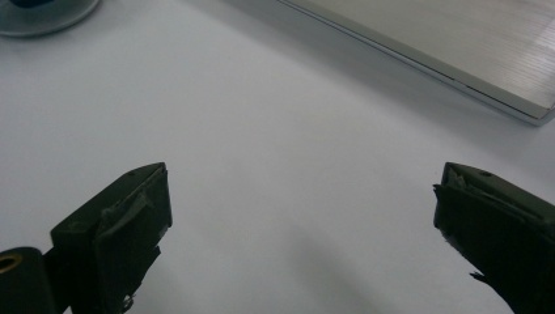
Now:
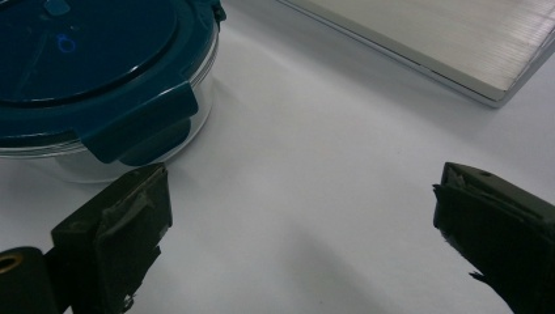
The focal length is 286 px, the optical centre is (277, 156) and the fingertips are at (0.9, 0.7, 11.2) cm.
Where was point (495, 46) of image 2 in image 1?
[535, 60]
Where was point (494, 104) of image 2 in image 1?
[535, 121]
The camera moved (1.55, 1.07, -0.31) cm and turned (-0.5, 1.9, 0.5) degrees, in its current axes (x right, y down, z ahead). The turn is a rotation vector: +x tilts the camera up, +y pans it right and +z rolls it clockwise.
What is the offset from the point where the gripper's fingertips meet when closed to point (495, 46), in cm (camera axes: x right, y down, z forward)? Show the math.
Match in image 1: (535, 60)
Lens distortion: small
With the camera's turn undone = (535, 60) rotated by (0.5, -1.9, -0.5) degrees = (518, 58)
Shift in x = 518 - 495 = 23 px
Pixels from centre = 518 - 277 = 241 px
Depth = (focal length × move right - pixels from centre × move ahead) / shift = (286 × 1.55 - 241 × (-0.31)) / 23 = (443.3 - (-74.71)) / 23 = 518.01 / 23 = 22.5 cm
Right of the camera ≈ 17.4 cm
Down from the camera ≈ -8.8 cm
Offset = (right, down, depth) - fingertips = (17.4, -8.8, 22.5) - (0.9, 0.7, 11.2) = (16.5, -9.5, 11.3) cm
Between the fingers? no
